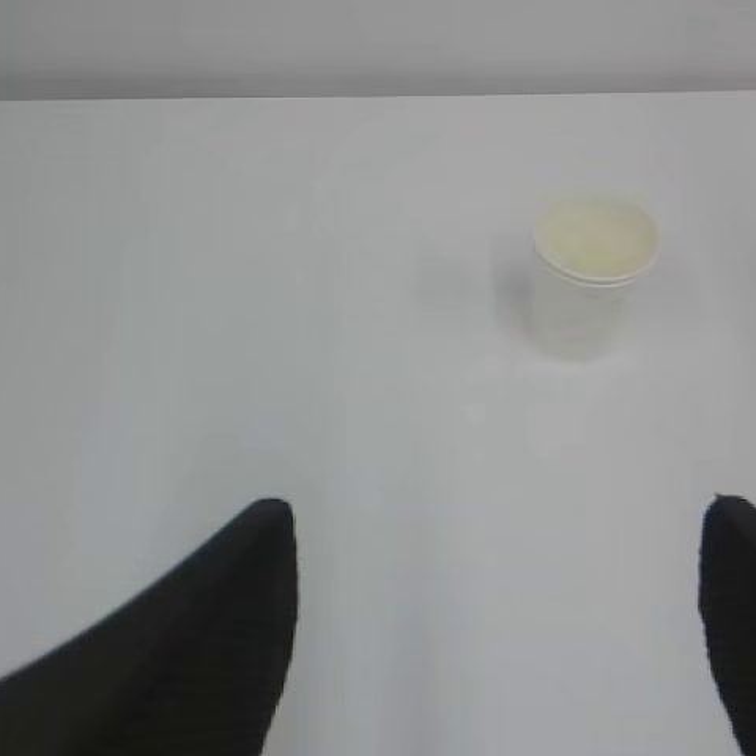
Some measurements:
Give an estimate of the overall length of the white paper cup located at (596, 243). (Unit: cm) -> Maybe 9.4 cm.
